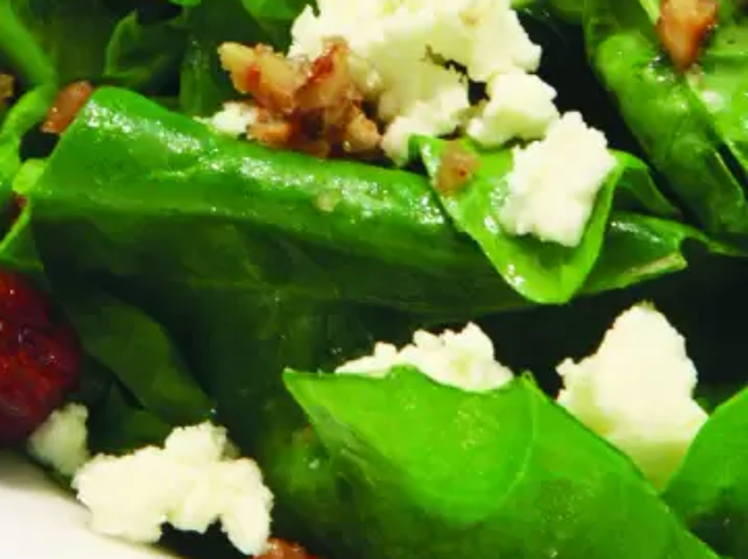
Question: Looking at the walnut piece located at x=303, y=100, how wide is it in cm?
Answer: 0.8 cm

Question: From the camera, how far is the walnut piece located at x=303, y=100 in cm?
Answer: 22.3 cm

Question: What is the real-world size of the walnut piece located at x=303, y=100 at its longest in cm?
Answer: 1.2 cm

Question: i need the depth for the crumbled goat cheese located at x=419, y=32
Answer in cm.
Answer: 22.2 cm

